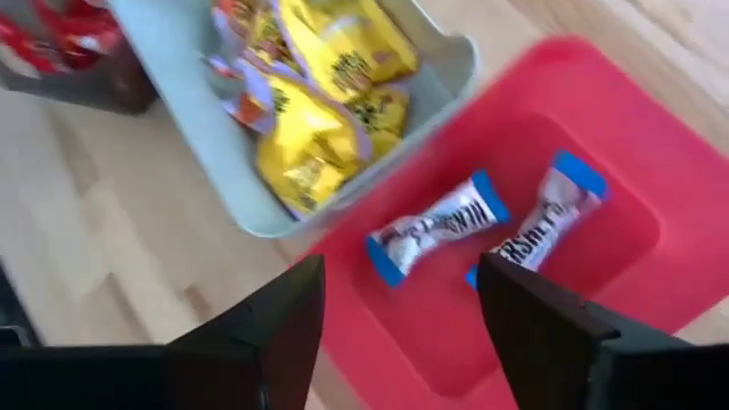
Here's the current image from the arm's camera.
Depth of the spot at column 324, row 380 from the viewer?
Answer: 24.5 cm
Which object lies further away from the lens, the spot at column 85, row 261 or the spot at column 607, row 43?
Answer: the spot at column 85, row 261
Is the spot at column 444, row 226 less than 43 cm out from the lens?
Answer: yep
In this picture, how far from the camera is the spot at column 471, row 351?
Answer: 22.2 cm
